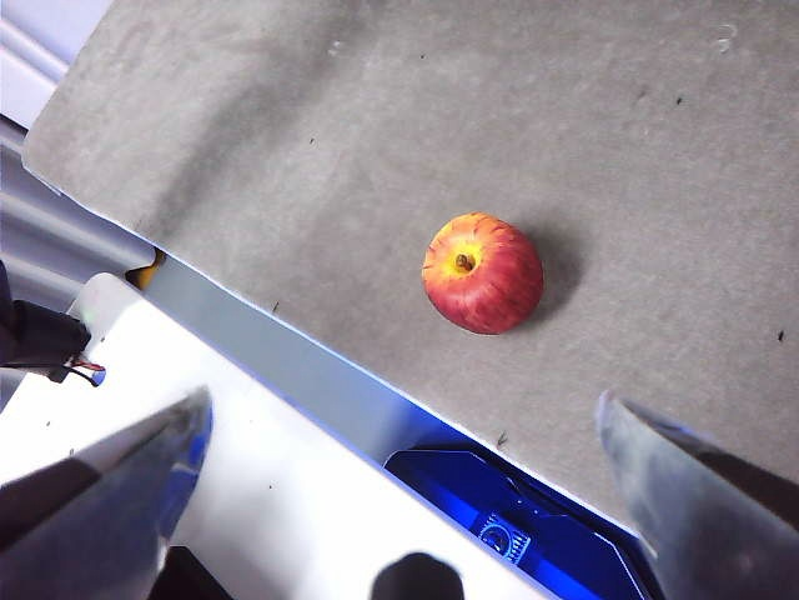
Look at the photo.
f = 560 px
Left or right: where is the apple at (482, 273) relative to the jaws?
right

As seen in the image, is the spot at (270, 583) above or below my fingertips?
below

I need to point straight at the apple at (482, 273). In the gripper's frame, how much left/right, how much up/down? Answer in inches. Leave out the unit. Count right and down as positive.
[1.7, 1.2]

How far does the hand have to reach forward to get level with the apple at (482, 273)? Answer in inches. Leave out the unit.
7.4

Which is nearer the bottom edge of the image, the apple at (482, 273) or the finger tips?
the finger tips

